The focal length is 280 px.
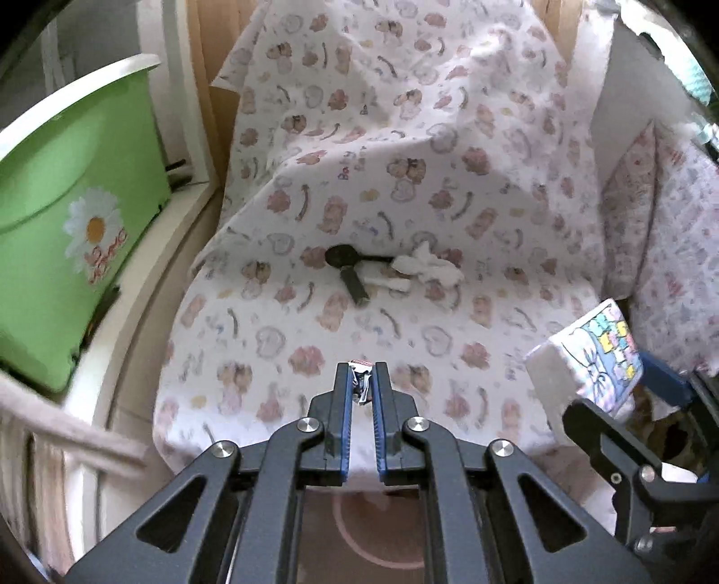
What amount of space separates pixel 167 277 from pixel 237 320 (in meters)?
0.175

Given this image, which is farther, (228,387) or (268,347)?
(268,347)

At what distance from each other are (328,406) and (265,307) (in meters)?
0.226

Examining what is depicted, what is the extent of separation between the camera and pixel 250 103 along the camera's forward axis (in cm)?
31.6

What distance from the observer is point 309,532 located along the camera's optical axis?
1.443 feet

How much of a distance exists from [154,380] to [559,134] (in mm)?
657

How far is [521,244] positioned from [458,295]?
11.5 centimetres

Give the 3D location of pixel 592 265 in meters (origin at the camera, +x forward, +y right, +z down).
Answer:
(0.321, 0.377, -0.055)

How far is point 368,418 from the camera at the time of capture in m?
0.225

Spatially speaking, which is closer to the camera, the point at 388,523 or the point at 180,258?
the point at 180,258

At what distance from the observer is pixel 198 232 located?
41.7 centimetres

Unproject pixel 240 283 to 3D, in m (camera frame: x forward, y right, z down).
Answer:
(0.310, -0.141, -0.019)

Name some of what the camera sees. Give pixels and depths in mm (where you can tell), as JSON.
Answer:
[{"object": "green plastic bin", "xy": [76, 215]}, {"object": "crumpled white tissue", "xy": [425, 267], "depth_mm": 311}, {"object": "printed sheet", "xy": [404, 157], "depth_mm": 233}, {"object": "small crumpled wrapper", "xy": [360, 376], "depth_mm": 112}]

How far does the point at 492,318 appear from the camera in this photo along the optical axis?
29.1 centimetres

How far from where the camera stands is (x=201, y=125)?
34.9cm

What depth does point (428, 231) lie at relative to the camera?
302 millimetres

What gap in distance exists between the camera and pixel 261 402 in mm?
229

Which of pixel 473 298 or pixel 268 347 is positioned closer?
pixel 268 347
